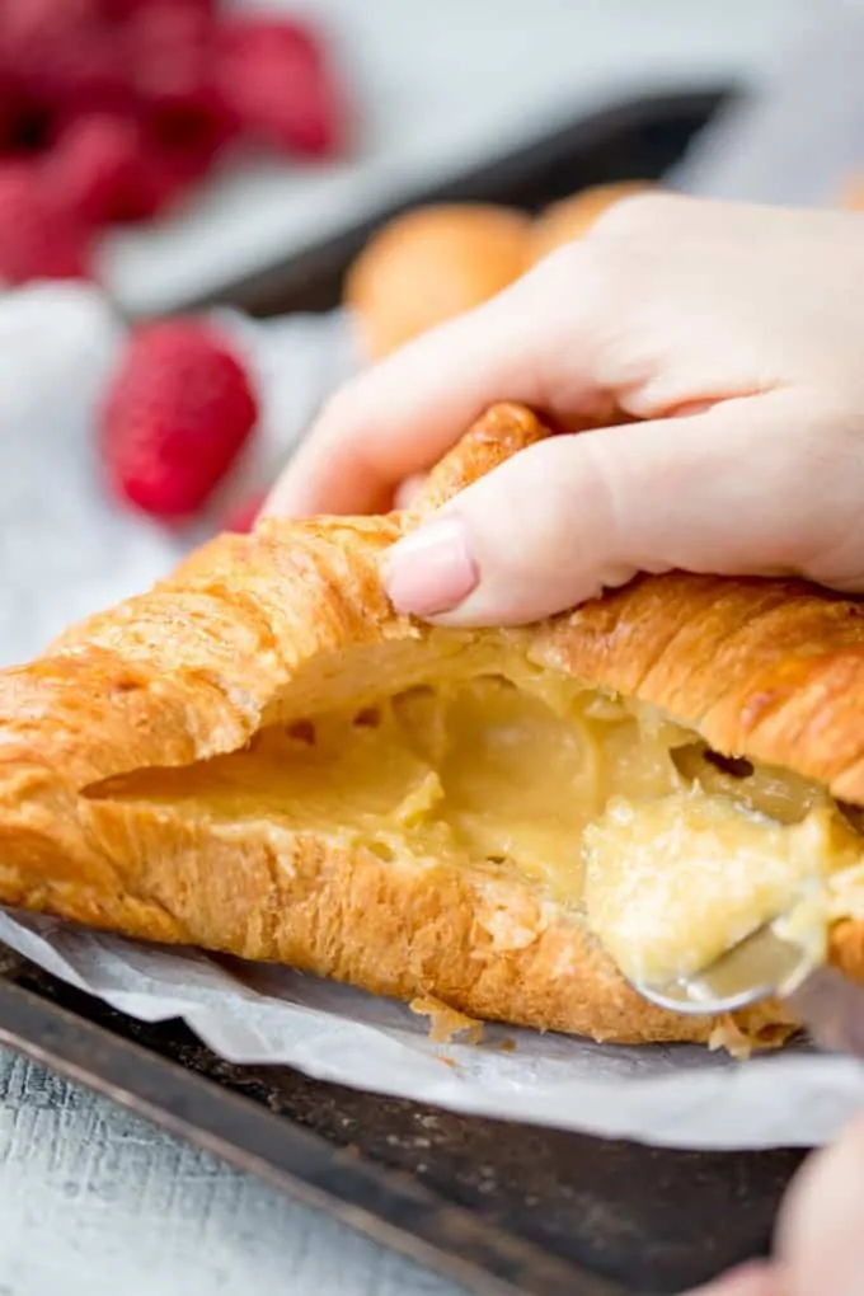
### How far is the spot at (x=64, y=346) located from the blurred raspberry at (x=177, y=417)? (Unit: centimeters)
2.0 centimeters

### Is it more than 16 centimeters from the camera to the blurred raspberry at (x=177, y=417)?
yep

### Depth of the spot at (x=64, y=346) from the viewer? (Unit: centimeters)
36.3 centimeters

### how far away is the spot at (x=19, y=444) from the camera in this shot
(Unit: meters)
0.358 meters

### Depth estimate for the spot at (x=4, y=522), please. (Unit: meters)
0.351 meters

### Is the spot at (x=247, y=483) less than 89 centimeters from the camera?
yep

